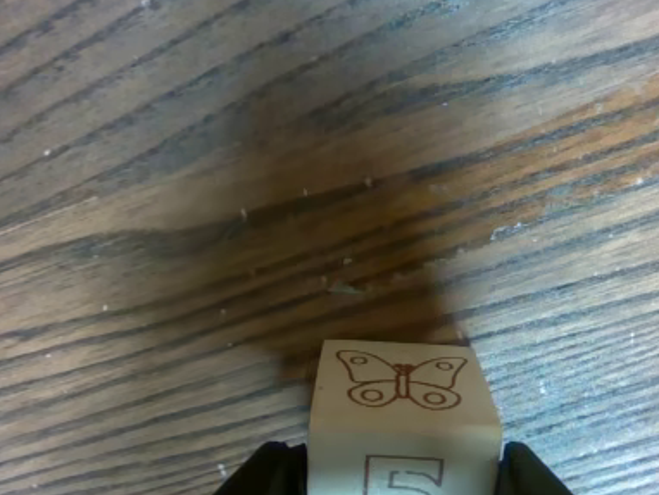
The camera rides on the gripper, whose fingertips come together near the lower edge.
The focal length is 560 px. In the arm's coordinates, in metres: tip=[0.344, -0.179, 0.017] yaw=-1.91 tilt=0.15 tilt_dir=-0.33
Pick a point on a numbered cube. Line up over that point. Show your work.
Numbered cube: at (404, 444)
Where the gripper would land: (376, 473)
Offset right in the picture ≈ 0.004 m
Offset up in the picture ≈ 0.010 m
Picture right, in the arm's axes = (cos(yaw), sin(yaw)) = (cos(-1.91), sin(-1.91)) = (-0.333, -0.943)
Picture up, in the arm's axes = (-sin(yaw), cos(yaw)) = (0.943, -0.333)
Move = offset right · picture right + offset up · picture up = 0.004 · (-0.333, -0.943) + 0.010 · (0.943, -0.333) = (0.008, -0.007) m
Target = tip + move = (0.344, -0.179) + (0.008, -0.007) = (0.352, -0.186) m
Distance to move = √(0.008² + (-0.007)²) = 0.011 m
Lined up before moving (within 0.02 m)? 0.011 < 0.02, so yes
